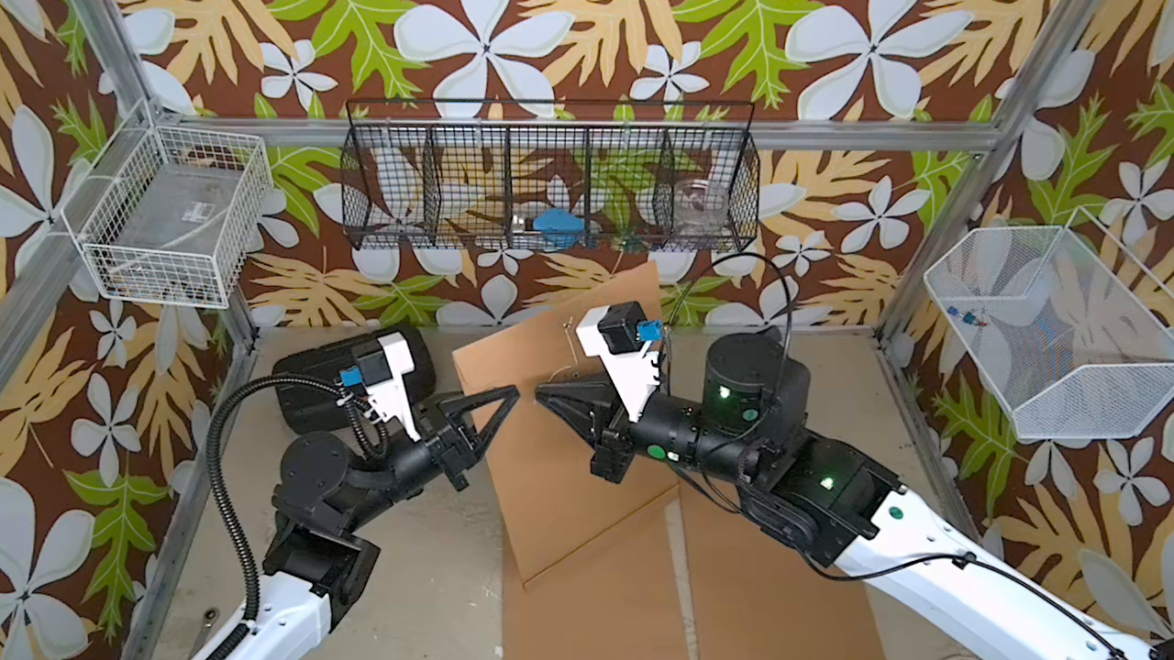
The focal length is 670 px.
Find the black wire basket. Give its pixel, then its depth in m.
(517, 176), 0.991 m
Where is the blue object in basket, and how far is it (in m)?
(559, 227), 0.958 m
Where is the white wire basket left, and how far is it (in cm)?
(193, 204), 88.5 cm
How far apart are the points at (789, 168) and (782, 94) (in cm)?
12.0
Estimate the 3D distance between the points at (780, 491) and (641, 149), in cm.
63.4
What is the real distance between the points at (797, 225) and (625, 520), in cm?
61.1
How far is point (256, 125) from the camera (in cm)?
95.1
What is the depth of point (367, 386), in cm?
58.7
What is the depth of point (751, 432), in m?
0.490
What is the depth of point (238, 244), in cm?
86.2
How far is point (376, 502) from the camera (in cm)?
60.9
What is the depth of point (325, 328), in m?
1.280
